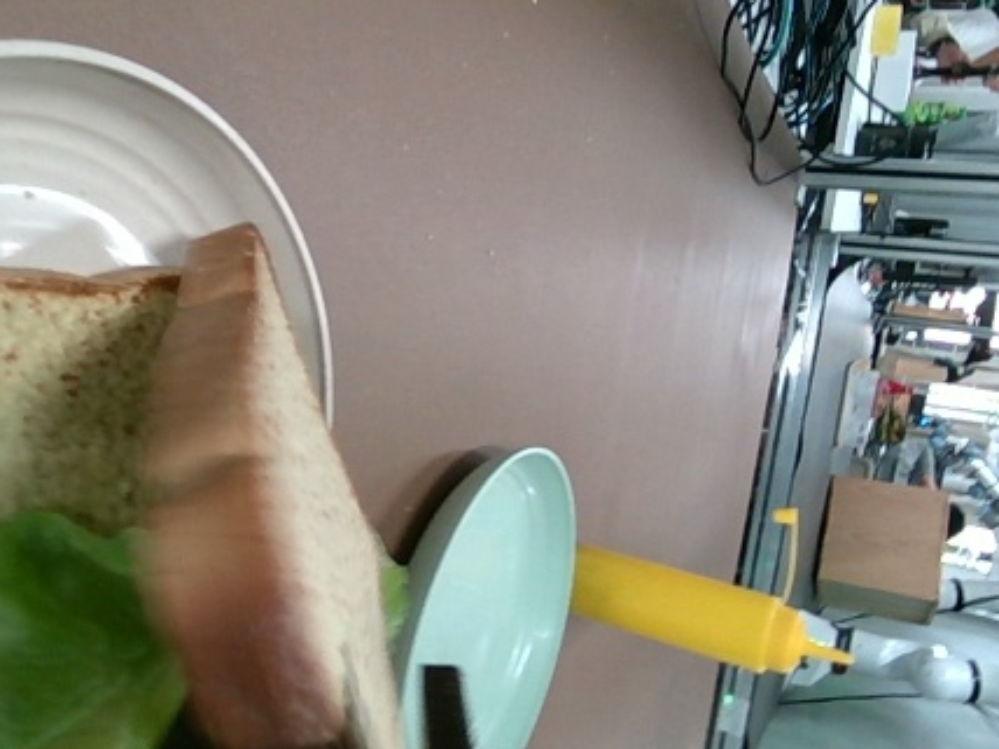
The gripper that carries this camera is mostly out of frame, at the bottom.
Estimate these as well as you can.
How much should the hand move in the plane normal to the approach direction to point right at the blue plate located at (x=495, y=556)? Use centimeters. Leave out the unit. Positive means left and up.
-6.9, -6.3
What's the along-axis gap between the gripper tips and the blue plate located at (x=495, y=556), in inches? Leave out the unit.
12.4
